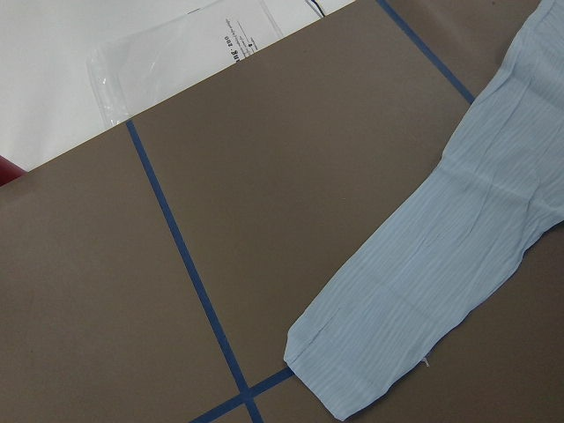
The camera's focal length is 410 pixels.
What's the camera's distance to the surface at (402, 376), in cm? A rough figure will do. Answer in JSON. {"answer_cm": 41}
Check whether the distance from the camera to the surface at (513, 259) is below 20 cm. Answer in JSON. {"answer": false}
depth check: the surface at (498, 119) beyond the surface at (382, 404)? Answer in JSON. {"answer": true}
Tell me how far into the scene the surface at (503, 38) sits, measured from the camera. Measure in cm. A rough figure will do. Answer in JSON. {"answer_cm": 54}
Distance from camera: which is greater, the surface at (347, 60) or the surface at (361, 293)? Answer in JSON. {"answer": "surface at (347, 60)"}
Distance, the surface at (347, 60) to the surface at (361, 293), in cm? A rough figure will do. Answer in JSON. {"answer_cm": 32}
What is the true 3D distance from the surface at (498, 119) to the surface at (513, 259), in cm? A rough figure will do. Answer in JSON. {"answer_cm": 17}
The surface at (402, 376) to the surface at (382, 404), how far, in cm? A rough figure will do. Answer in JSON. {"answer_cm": 3}
